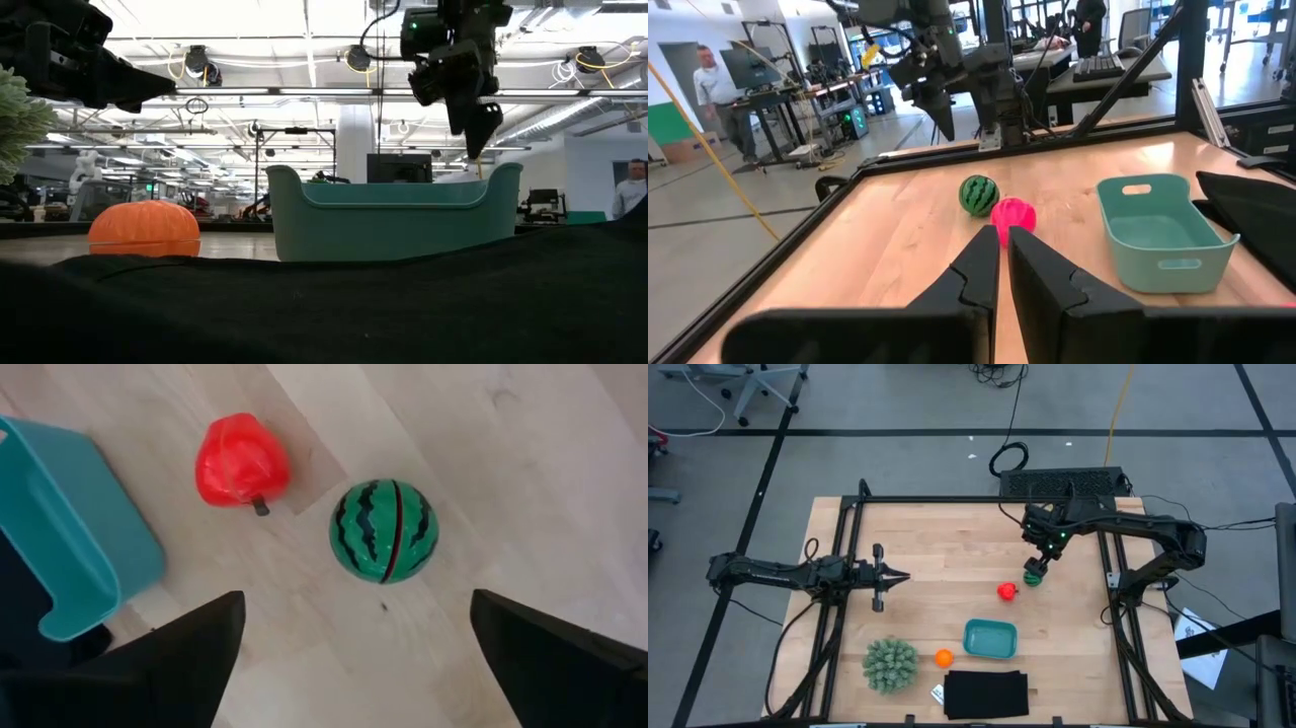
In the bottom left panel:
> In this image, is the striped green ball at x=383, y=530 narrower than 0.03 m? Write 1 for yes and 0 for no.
0
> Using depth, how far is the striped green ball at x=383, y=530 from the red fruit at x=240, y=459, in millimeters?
~89 mm
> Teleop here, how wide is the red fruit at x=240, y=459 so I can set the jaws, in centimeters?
Best guess: 5.5 cm.
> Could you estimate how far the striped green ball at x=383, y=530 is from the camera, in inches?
Somewhere near 6.5 in.
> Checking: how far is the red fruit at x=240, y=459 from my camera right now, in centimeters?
Estimated at 18.5 cm.
